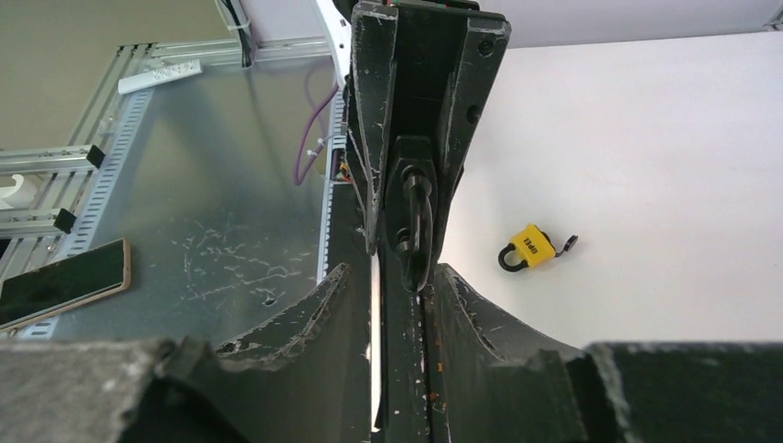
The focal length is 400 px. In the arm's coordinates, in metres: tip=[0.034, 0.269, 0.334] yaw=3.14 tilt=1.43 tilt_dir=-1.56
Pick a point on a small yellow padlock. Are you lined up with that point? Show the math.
Small yellow padlock: at (531, 244)
Spot straight below the gripper: (421, 396)
Error right in the picture ≈ 0.141 m
Error up in the picture ≈ 0.167 m
Picture right, in the arm's axes = (cos(yaw), sin(yaw)) = (cos(3.14), sin(3.14)) = (-1.000, 0.002)
Picture up, in the arm's axes = (-sin(yaw), cos(yaw)) = (-0.002, -1.000)
Move = error right × picture right + error up × picture up = 0.141 × (-1.000, 0.002) + 0.167 × (-0.002, -1.000) = (-0.141, -0.167) m
Target = tip + move = (0.034, 0.269) + (-0.141, -0.167) = (-0.107, 0.102) m
Distance to move = √((-0.141)² + (-0.167)²) = 0.219 m
Lined up (within 0.02 m)? 0.219 ≥ 0.02, so no
